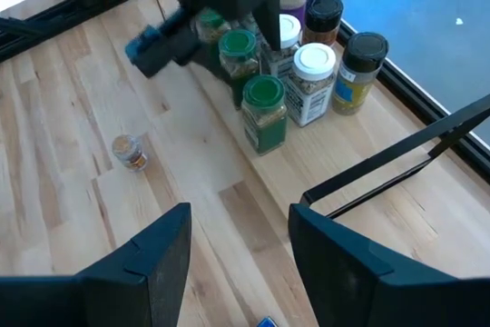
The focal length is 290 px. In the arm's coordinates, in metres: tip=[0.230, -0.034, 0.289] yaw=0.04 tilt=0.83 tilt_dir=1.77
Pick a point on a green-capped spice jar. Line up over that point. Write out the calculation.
Green-capped spice jar: pixel (264, 109)
Where the gripper would land: (262, 282)
Offset right in the picture ≈ 0.017 m
Offset up in the picture ≈ 0.158 m
Picture right, in the arm's axes = (cos(yaw), sin(yaw)) = (cos(0.04), sin(0.04)) = (0.999, 0.040)
Picture up, in the arm's axes = (-sin(yaw), cos(yaw)) = (-0.040, 0.999)
Move = offset right × picture right + offset up × picture up = 0.017 × (0.999, 0.040) + 0.158 × (-0.040, 0.999) = (0.011, 0.159) m
Target = tip + move = (0.230, -0.034) + (0.011, 0.159) = (0.241, 0.125) m
Length of the move = √(0.011² + 0.159²) = 0.159 m
Lined up before the move (within 0.02 m)? 0.159 ≥ 0.02, so no
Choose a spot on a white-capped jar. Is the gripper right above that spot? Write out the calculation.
White-capped jar: pixel (310, 80)
Where the gripper would land: (262, 282)
Offset right in the picture ≈ 0.070 m
Offset up in the picture ≈ 0.195 m
Picture right, in the arm's axes = (cos(yaw), sin(yaw)) = (cos(0.04), sin(0.04)) = (0.999, 0.040)
Picture up, in the arm's axes = (-sin(yaw), cos(yaw)) = (-0.040, 0.999)
Move = offset right × picture right + offset up × picture up = 0.070 × (0.999, 0.040) + 0.195 × (-0.040, 0.999) = (0.062, 0.198) m
Target = tip + move = (0.230, -0.034) + (0.062, 0.198) = (0.292, 0.164) m
Length of the move = √(0.062² + 0.198²) = 0.207 m
Lined up (within 0.02 m)? 0.207 ≥ 0.02, so no
